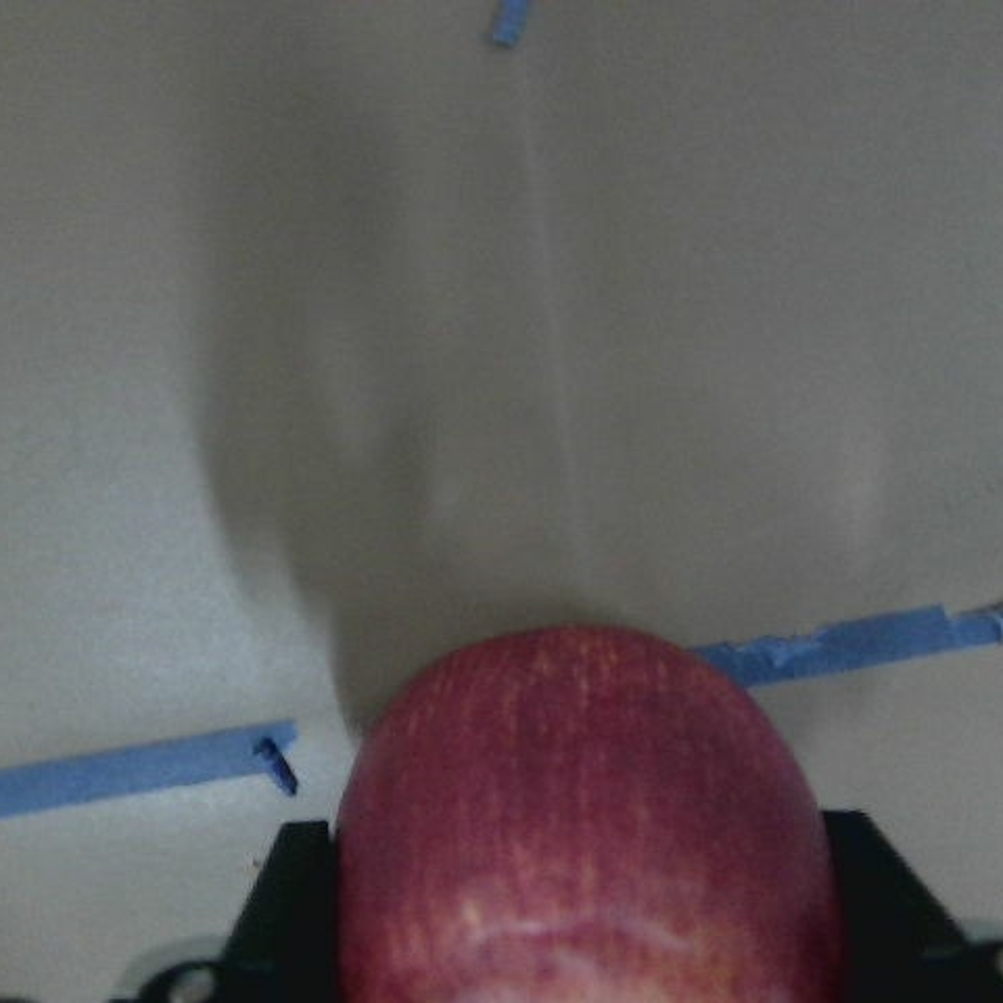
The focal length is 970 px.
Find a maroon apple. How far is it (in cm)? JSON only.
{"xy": [579, 820], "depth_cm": 11.3}
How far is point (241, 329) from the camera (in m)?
0.135
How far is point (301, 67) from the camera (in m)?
0.122
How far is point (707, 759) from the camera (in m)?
0.123
